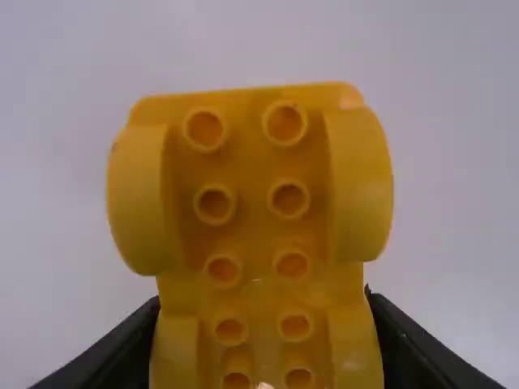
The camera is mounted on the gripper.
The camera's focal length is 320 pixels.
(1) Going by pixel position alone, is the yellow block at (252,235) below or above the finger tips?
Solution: The yellow block at (252,235) appears above the finger tips in the image.
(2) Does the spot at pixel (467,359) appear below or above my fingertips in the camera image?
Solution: In the camera image, the spot at pixel (467,359) is below the fingertips.
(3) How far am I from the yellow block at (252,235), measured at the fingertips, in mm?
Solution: My estimate: 34 mm.
